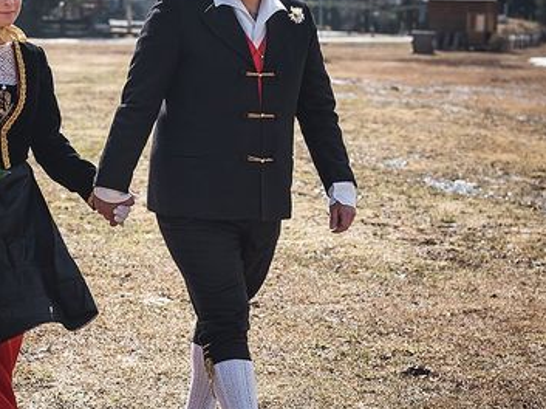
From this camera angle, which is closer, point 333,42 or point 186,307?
point 186,307

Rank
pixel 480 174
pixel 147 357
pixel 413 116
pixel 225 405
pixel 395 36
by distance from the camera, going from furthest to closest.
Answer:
1. pixel 395 36
2. pixel 413 116
3. pixel 480 174
4. pixel 147 357
5. pixel 225 405

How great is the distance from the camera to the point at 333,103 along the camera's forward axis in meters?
5.14

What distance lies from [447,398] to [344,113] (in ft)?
49.2

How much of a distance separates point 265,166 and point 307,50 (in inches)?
21.4

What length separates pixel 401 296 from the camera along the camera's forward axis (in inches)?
310

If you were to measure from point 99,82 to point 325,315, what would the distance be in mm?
18755

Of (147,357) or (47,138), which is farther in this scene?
(147,357)

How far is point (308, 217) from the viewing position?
1075cm

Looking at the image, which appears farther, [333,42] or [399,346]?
[333,42]

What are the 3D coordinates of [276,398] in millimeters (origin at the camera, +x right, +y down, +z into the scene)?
(14, 942, 5706)

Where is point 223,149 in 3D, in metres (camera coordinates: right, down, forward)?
(-0.20, -0.22, 4.65)

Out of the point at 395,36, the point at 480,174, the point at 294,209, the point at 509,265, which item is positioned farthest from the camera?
the point at 395,36

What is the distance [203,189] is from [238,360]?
68cm

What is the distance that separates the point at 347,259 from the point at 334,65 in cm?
2705

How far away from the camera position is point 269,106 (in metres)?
4.72

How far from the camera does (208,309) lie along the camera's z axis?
4.62 meters

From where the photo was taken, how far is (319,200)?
38.6 ft

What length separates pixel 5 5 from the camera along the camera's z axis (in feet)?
14.9

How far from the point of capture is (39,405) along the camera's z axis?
5480 mm

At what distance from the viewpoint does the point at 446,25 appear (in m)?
52.0

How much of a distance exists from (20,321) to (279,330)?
2699mm

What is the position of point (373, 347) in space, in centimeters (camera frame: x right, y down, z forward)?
(56, 80, 665)
